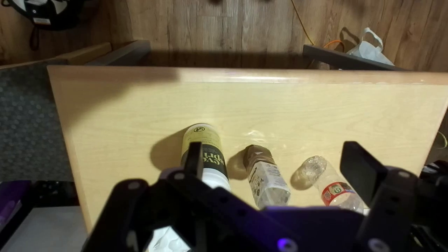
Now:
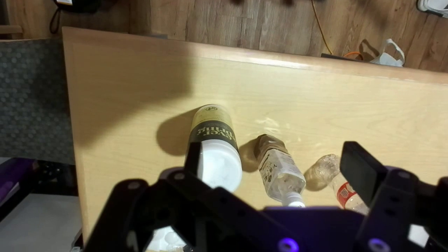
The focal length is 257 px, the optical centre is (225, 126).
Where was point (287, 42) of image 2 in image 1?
[269, 37]
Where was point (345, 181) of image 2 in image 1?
[329, 183]
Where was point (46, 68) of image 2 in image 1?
[34, 93]
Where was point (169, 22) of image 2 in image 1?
[150, 27]
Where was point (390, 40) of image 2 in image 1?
[367, 29]
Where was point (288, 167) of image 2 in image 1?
[274, 181]
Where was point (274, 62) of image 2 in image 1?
[254, 79]
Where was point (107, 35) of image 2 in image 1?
[92, 69]
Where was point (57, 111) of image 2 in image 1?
[50, 133]
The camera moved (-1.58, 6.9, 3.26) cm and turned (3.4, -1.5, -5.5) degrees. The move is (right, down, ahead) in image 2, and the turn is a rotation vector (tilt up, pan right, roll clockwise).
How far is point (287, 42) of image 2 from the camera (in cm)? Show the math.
Same point in image 1: (269, 37)
Lens distortion: small
Corrected for the turn = (269, 37) rotated by (-3.4, 1.5, 5.5) degrees = (283, 58)
Shift in y = 58 − 42 = 16 px
Pixels from centre = 58 − 126 = -68 px
Depth = (focal length × move down − pixels from centre × move ahead) ÷ shift = (257 × 6.9 − (-68) × 3.26) ÷ 16 = (1773.3 − (-221.68)) ÷ 16 = 1994.98 ÷ 16 = 124.7 cm
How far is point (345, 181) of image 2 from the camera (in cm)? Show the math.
Same point in image 1: (329, 183)
Lens distortion: small
Corrected for the turn = (329, 183) rotated by (-3.4, 1.5, 5.5) degrees = (332, 210)
Shift in y = 210 − 181 = 29 px
Pixels from centre = 210 − 126 = 84 px
Depth = (focal length × move down − pixels from centre × move ahead) ÷ shift = (257 × 6.9 − 84 × 3.26) ÷ 29 = (1773.3 − 273.84) ÷ 29 = 1499.46 ÷ 29 = 51.7 cm
